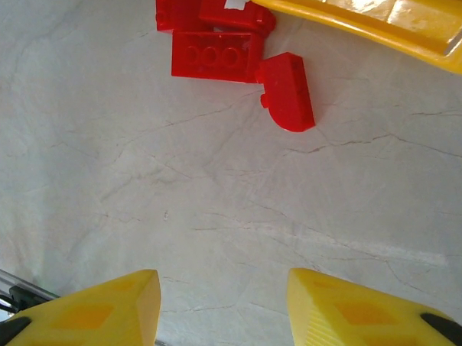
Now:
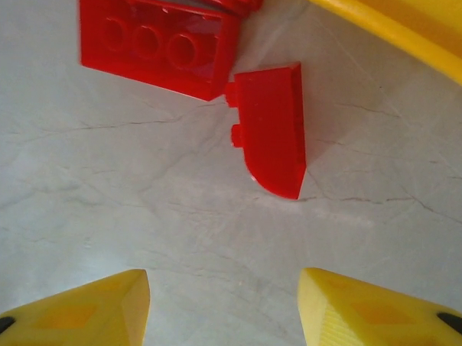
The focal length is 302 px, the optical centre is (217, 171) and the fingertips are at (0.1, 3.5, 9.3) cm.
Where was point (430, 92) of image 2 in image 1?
[383, 60]
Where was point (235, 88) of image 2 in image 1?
[260, 71]
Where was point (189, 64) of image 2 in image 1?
[234, 63]
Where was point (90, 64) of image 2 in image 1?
[177, 74]
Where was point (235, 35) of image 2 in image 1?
[260, 46]
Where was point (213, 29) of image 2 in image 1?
[247, 43]
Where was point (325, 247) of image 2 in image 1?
[337, 184]
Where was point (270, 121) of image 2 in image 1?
[281, 85]
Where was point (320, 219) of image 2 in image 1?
[330, 163]
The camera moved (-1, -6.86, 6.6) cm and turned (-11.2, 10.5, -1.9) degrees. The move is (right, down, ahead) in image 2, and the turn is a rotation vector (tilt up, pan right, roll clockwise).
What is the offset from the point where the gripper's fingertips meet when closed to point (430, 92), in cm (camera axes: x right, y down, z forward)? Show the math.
Match in image 1: (383, 60)
Lens distortion: small
With the camera's turn undone = (383, 60) rotated by (11.2, -10.5, 1.9) degrees = (333, 5)
Disparity in x = 333 - 430 = -97 px
Pixels from centre = 333 - 217 = 116 px
Depth = (focal length · move right - pixels from centre · move ahead) / disparity = (302 · (-1) - 116 · 6.6) / (-97) = (-302 - 765.6) / (-97) = -1067.6 / (-97) = 11.0 cm
Right of the camera = (x - centre x) · depth / focal length = (430 - 217) · 11.0 / 302 = 7.8 cm
Down from the camera = (y - centre y) · depth / focal length = (92 - 171) · 11.0 / 302 = -2.9 cm
Offset = (right, down, depth) - fingertips = (7.8, -2.9, 11.0) - (0.1, 3.5, 9.3) = (7.7, -6.4, 1.7) cm
Between the fingers? no
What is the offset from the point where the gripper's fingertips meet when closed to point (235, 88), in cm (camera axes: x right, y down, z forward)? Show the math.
Match in image 1: (260, 71)
Lens distortion: small
With the camera's turn undone = (260, 71) rotated by (11.2, -10.5, 1.9) degrees = (210, 2)
Disparity in y = 2 - 88 = -86 px
Pixels from centre = 2 - 171 = -169 px
Depth = (focal length · move down - pixels from centre · move ahead) / disparity = (302 · (-6.86) - (-169) · 6.6) / (-86) = (-2071.72 - (-1115.4)) / (-86) = -956.32 / (-86) = 11.1 cm
Right of the camera = (x - centre x) · depth / focal length = (235 - 217) · 11.1 / 302 = 0.7 cm
Down from the camera = (y - centre y) · depth / focal length = (88 - 171) · 11.1 / 302 = -3.1 cm
Offset = (right, down, depth) - fingertips = (0.7, -3.1, 11.1) - (0.1, 3.5, 9.3) = (0.6, -6.6, 1.8) cm
Between the fingers? no
